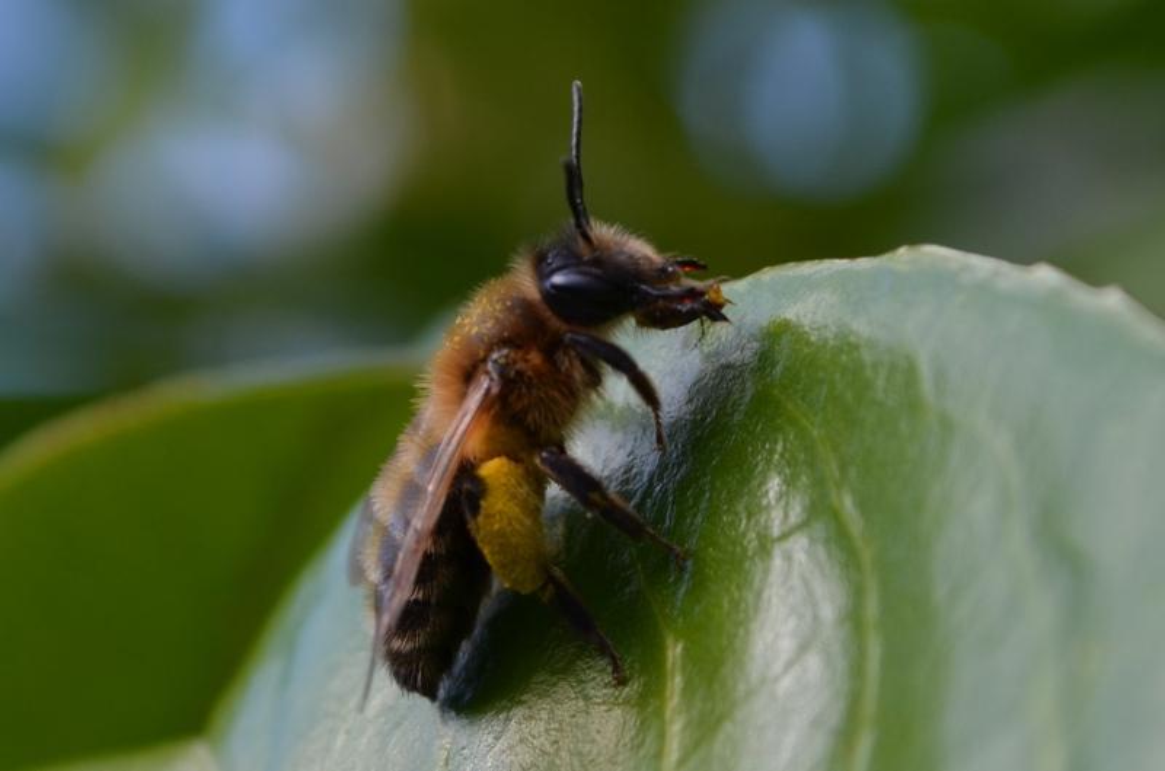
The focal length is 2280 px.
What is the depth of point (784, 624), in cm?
3.8
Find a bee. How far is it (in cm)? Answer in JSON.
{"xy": [514, 436], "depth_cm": 4.6}
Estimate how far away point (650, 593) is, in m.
0.04
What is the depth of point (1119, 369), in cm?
3.5
